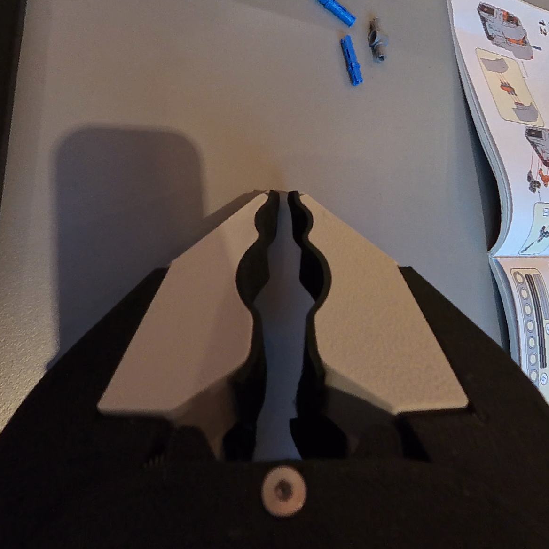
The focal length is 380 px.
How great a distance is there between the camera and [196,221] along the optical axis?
0.141 meters

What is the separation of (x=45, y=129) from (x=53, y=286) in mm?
51

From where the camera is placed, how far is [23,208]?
0.392ft

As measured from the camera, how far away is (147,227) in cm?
13.4

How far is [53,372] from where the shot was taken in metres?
0.075

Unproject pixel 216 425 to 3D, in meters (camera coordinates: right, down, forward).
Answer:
(-0.011, 0.027, 0.075)

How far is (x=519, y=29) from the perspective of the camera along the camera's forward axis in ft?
0.762

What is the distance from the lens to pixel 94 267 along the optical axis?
0.415 feet

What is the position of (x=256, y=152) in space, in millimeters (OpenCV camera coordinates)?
(-7, -52, 152)

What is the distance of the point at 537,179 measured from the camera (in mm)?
197

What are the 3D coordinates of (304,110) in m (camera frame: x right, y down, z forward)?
(0.014, -0.076, 0.163)

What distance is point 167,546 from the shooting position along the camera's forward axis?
51 mm

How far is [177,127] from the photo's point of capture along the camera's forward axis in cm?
14.0
